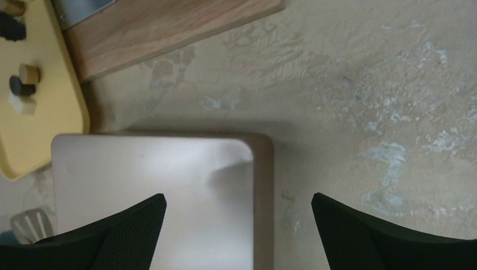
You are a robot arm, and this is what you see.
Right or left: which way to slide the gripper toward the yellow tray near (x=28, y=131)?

left

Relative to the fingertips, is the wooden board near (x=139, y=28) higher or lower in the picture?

higher

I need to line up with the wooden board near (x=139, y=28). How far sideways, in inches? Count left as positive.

+4.0

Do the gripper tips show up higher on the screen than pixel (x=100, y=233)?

yes

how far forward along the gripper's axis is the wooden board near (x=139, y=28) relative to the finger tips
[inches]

7.1

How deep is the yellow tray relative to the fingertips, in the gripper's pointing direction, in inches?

7.2

